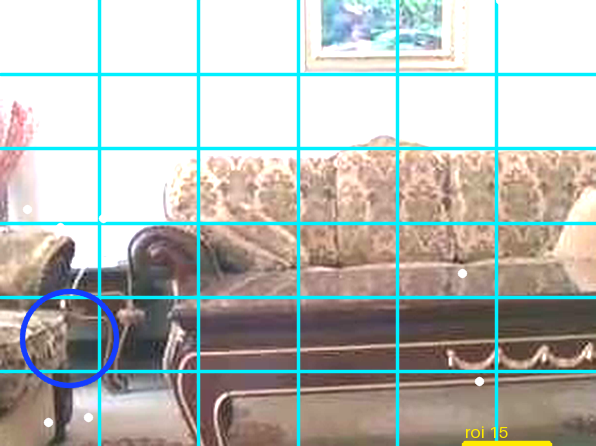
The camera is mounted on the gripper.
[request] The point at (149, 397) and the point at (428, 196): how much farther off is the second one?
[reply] 2.3 feet, approximately.
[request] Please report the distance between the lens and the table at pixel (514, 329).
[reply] Approximately 5.8 feet.
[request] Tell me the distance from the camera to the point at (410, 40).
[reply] That's 12.8 feet.
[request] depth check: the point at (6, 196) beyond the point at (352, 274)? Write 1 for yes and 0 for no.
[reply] 1
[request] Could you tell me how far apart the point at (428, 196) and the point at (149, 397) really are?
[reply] I'd say 5.2 feet.
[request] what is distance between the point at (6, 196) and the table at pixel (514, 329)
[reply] approx 8.7 feet
